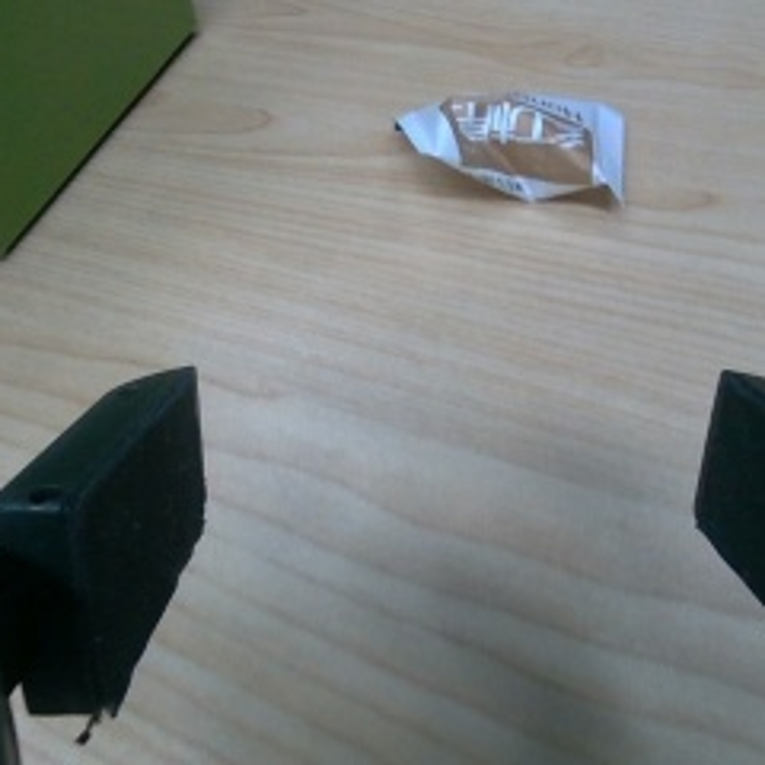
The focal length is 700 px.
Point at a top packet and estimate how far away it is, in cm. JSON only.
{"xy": [533, 145], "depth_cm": 17.9}
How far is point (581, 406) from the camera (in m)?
0.153
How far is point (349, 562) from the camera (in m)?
0.138
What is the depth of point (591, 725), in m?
0.119
